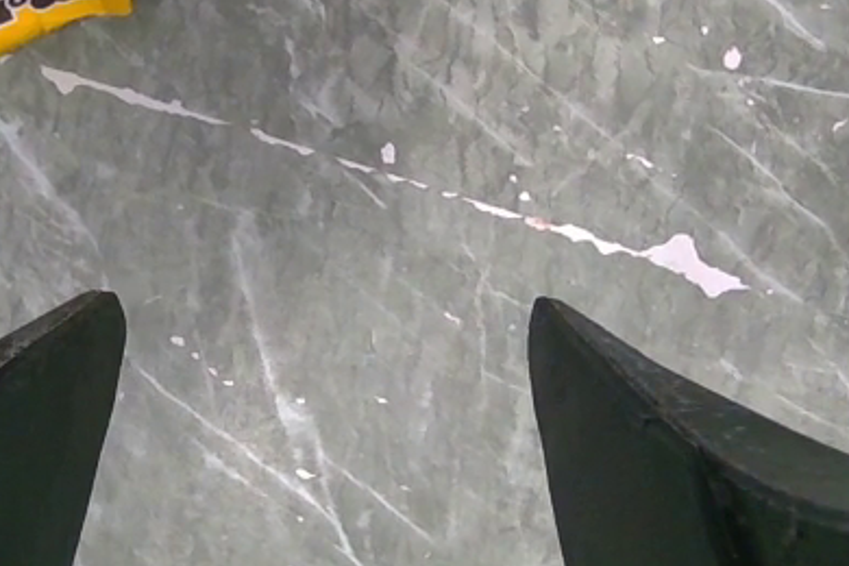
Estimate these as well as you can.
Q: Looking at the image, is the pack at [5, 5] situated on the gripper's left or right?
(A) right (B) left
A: B
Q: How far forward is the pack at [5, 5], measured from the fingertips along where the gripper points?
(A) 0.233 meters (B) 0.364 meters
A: A
